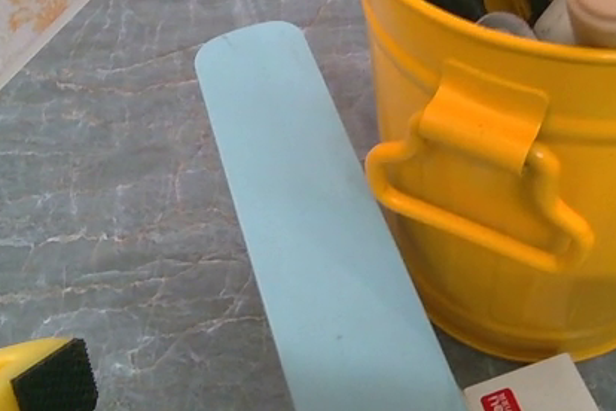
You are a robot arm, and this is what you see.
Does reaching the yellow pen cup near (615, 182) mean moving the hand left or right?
right
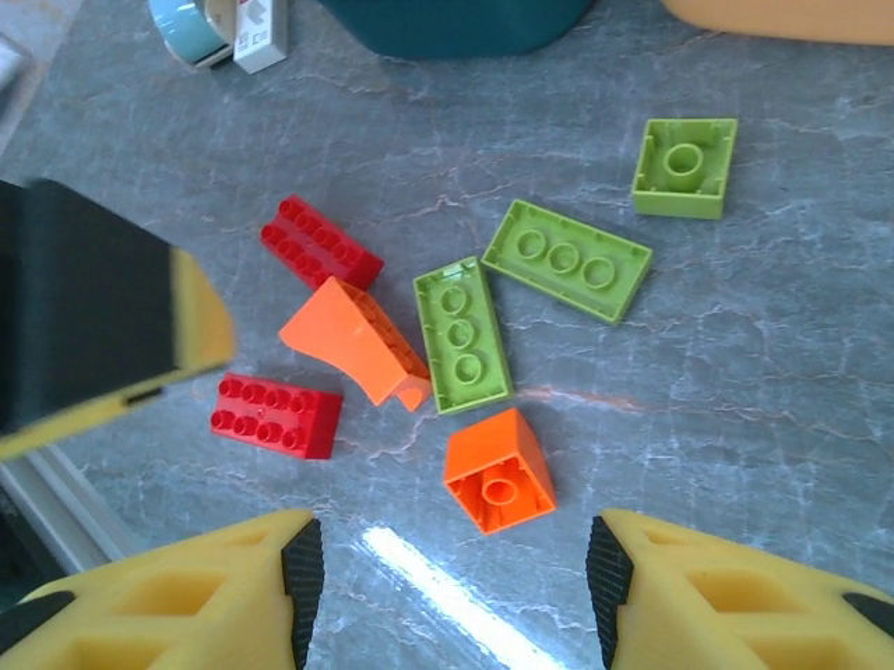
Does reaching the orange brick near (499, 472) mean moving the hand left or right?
right
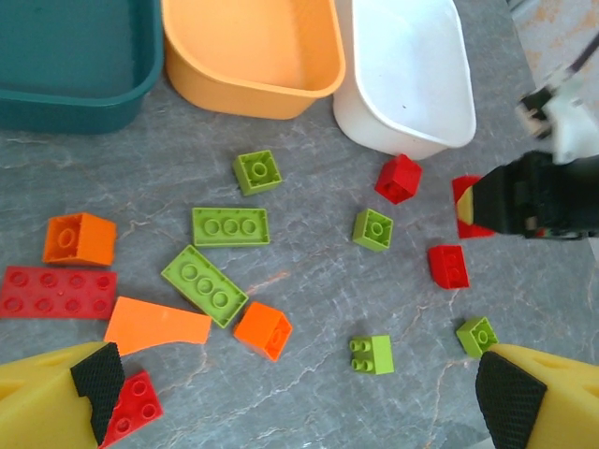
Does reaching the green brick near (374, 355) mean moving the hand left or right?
right
